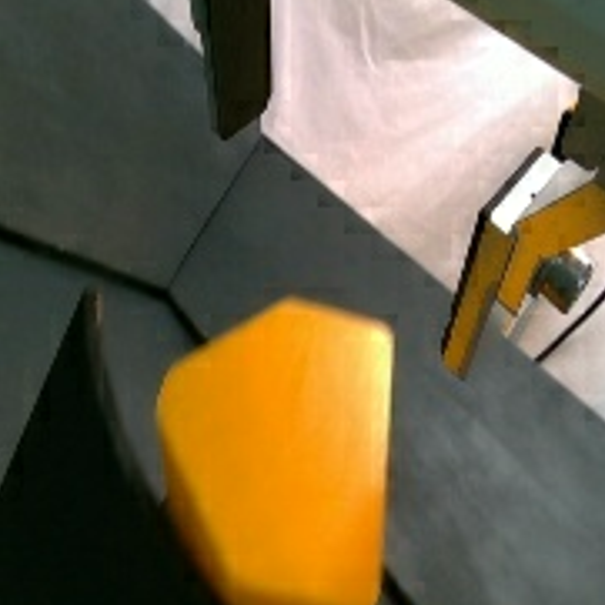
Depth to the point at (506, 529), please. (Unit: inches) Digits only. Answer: 13.4
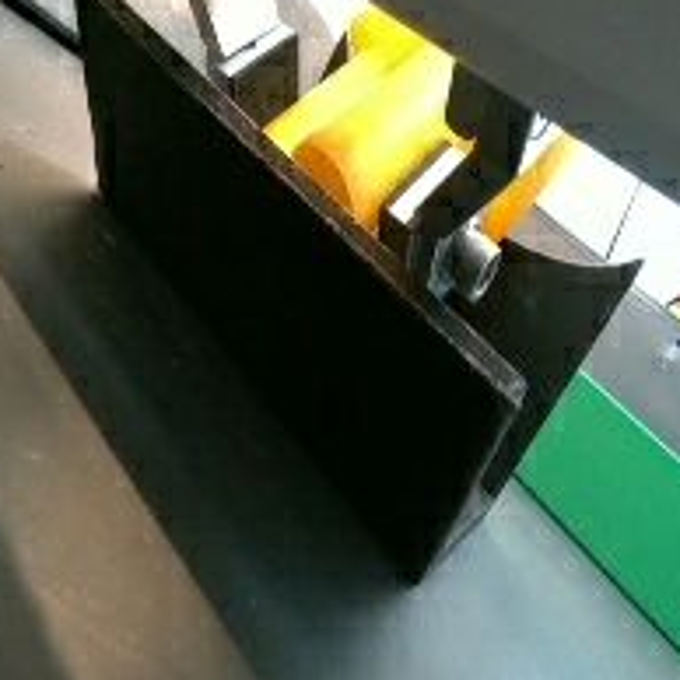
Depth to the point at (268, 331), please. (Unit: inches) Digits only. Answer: 4.5
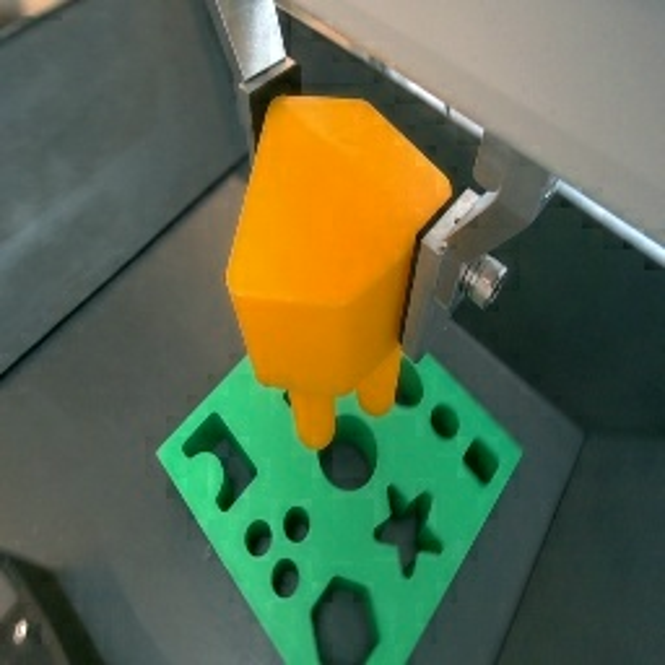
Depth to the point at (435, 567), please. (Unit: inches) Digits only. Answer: 12.5
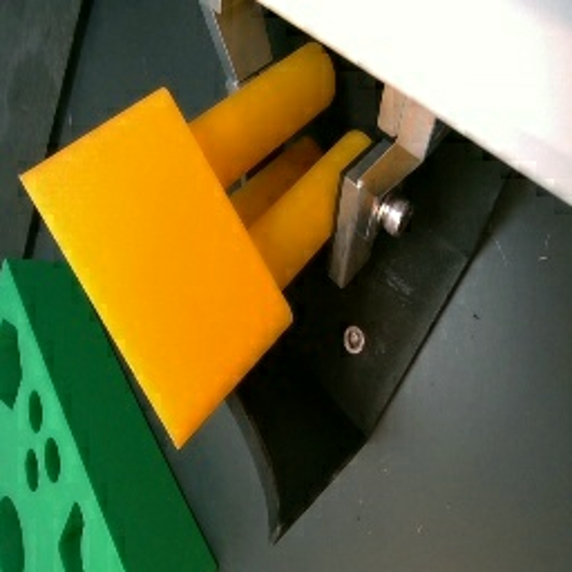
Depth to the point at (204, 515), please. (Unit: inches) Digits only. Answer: 8.5
